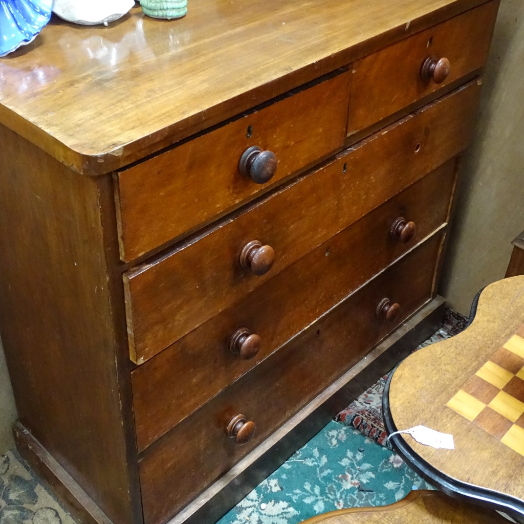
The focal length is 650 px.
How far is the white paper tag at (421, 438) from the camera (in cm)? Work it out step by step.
Edges: (388, 435), (454, 448)
Real size ≈ 8.6 cm
Size in pixels = √((454 − 388)² + (448 − 435)²) = 67 px
Depth = focal length × real size ÷ size in pixels = 650 × 8.6 ÷ 67 = 83.4 cm
